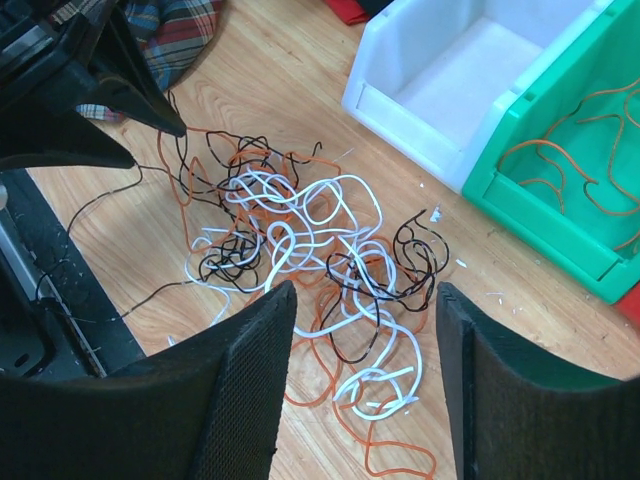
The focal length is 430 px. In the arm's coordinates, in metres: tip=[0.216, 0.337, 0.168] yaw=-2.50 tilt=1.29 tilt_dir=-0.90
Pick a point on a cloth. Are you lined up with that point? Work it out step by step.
Cloth: pixel (171, 24)
Where the gripper would land, going straight down: (397, 361)
Error right in the picture ≈ -0.202 m
Error up in the picture ≈ 0.294 m
Picture right, in the arm's axes = (cos(yaw), sin(yaw)) = (cos(-2.50), sin(-2.50)) = (-0.801, -0.598)
Picture up, in the arm's axes = (-sin(yaw), cos(yaw)) = (0.598, -0.801)
Move = error right · picture right + error up · picture up = -0.202 · (-0.801, -0.598) + 0.294 · (0.598, -0.801) = (0.338, -0.115) m
Target = tip + move = (0.216, 0.337) + (0.338, -0.115) = (0.554, 0.222) m
Length of the move = √(0.338² + (-0.115)²) = 0.357 m
Lined up (within 0.02 m)? 0.357 ≥ 0.02, so no
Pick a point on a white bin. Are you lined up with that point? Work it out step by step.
White bin: pixel (454, 54)
Where the gripper would land, going straight down: (397, 361)
Error right in the picture ≈ 0.054 m
Error up in the picture ≈ 0.263 m
Picture right, in the arm's axes = (cos(yaw), sin(yaw)) = (cos(-2.50), sin(-2.50)) = (-0.801, -0.598)
Picture up, in the arm's axes = (-sin(yaw), cos(yaw)) = (0.598, -0.801)
Move = error right · picture right + error up · picture up = 0.054 · (-0.801, -0.598) + 0.263 · (0.598, -0.801) = (0.114, -0.243) m
Target = tip + move = (0.216, 0.337) + (0.114, -0.243) = (0.330, 0.094) m
Length of the move = √(0.114² + (-0.243)²) = 0.268 m
Lined up (within 0.02 m)? 0.268 ≥ 0.02, so no
